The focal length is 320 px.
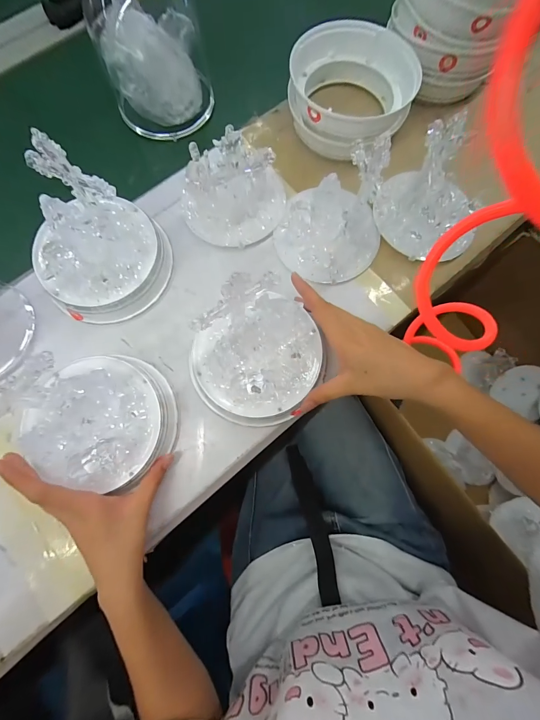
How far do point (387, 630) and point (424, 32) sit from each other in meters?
0.67

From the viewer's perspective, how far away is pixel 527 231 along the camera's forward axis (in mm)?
567

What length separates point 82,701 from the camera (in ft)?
1.49

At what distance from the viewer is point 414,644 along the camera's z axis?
0.912 feet

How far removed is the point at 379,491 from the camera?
45.0 centimetres

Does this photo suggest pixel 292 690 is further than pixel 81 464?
No

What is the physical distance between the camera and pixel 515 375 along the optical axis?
67.6 centimetres

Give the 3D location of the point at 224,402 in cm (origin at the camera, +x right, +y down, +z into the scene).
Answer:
(-4.7, 4.4, 32.7)

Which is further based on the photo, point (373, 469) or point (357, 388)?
point (373, 469)

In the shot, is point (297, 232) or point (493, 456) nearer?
point (493, 456)

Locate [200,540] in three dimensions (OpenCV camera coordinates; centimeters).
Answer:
(-22.9, 59.1, 104.8)

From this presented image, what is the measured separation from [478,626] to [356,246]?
0.42 meters

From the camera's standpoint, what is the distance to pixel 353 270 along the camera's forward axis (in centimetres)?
39.1

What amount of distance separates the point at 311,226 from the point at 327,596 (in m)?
0.45

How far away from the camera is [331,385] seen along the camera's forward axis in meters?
0.31

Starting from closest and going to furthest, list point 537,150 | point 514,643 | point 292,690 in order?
point 292,690 < point 514,643 < point 537,150

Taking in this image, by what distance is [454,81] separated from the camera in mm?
418

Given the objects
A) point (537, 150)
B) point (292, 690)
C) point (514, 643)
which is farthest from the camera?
point (537, 150)

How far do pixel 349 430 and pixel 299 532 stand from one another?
161 mm

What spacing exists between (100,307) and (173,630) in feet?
1.12

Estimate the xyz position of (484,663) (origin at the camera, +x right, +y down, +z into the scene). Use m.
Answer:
(0.156, 0.222, 0.233)

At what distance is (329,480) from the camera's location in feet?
1.57

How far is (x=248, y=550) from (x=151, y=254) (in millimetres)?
431
